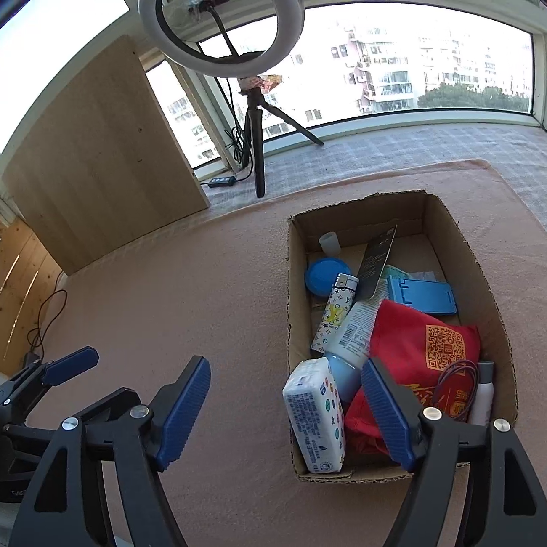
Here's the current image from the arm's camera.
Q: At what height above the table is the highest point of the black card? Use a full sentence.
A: The top of the black card is 43 millimeters above the table.
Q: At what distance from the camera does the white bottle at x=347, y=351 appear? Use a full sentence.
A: The white bottle at x=347, y=351 is at a depth of 208 millimeters.
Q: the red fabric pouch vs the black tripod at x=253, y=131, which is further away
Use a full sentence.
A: Of the red fabric pouch and the black tripod at x=253, y=131, the one with the larger depth is the black tripod.
